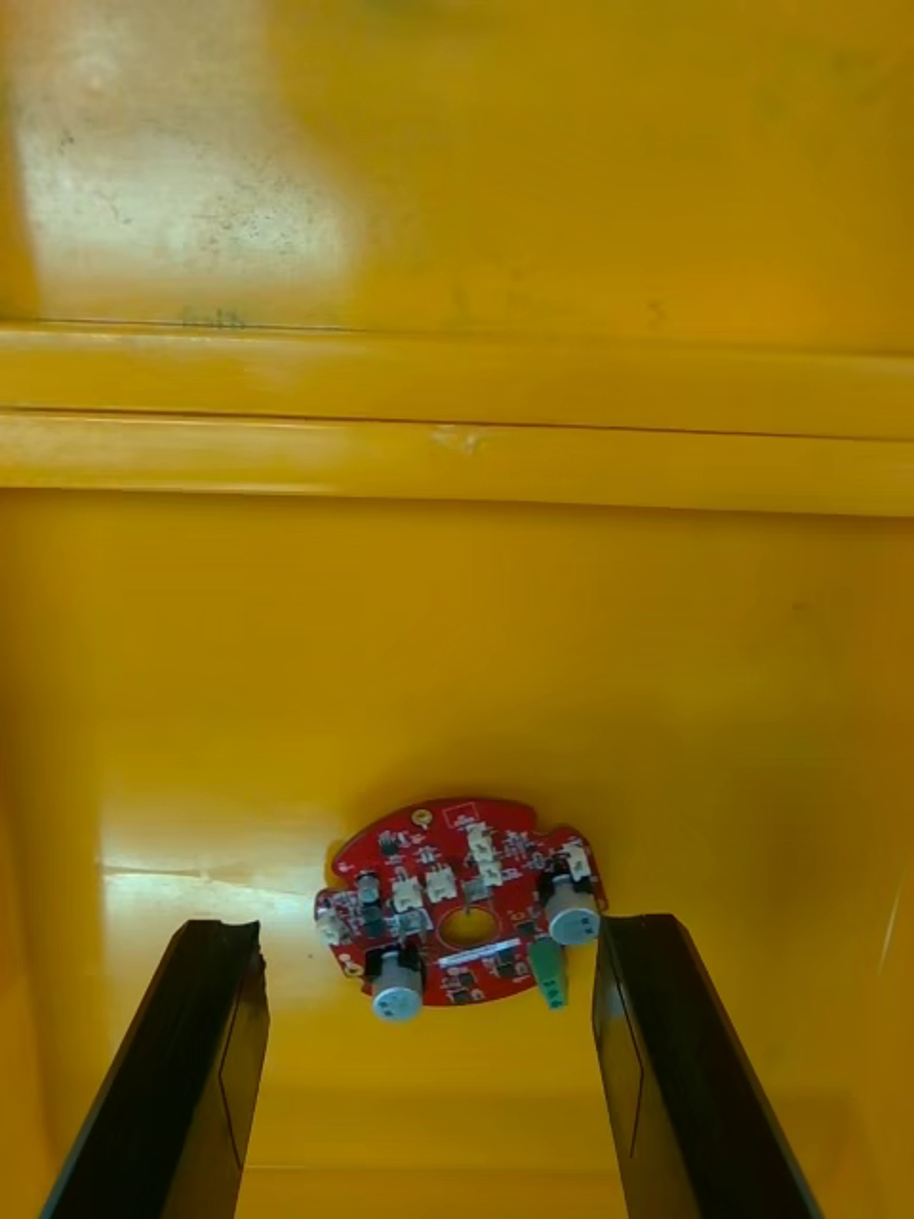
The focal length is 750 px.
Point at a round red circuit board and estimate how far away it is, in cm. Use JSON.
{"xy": [461, 901], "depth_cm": 23.8}
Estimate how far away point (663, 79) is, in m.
0.185
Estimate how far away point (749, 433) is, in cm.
14.6
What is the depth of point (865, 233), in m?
0.195
